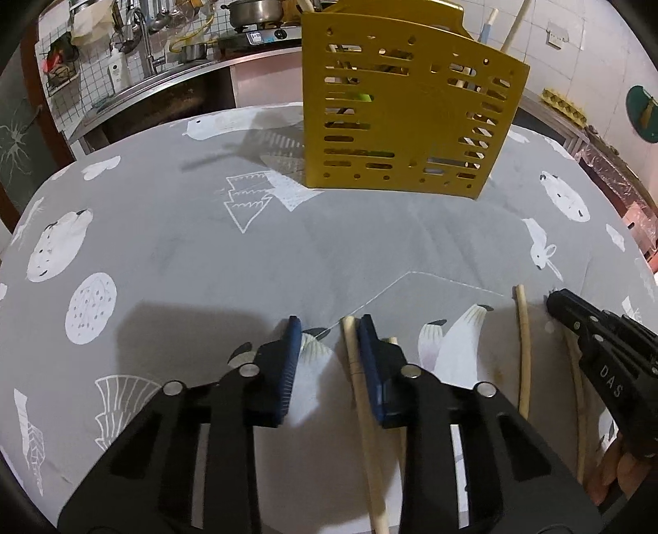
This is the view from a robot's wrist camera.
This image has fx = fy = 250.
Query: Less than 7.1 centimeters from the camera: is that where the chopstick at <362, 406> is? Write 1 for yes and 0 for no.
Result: 0
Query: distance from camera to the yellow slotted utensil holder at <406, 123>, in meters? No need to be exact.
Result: 0.14 meters
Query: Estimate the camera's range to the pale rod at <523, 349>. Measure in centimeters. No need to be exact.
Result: 11 centimeters
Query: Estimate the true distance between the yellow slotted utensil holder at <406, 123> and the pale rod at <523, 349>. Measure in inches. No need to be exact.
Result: 6 inches
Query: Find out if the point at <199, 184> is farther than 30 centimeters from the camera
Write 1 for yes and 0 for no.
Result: 0
